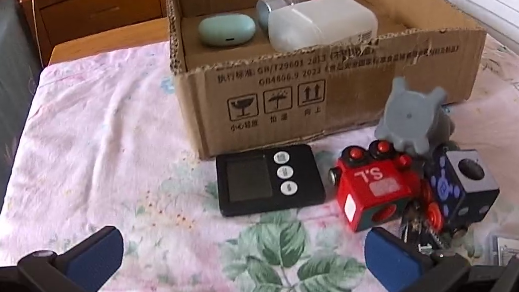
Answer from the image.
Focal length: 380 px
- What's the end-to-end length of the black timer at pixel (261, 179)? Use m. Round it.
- 0.07 metres.
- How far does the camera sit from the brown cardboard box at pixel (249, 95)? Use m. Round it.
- 0.24 metres.
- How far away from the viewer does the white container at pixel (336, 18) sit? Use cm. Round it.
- 31 centimetres.
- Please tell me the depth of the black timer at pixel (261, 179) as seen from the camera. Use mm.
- 249 millimetres.
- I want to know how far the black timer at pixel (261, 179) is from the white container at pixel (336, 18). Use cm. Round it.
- 16 centimetres.
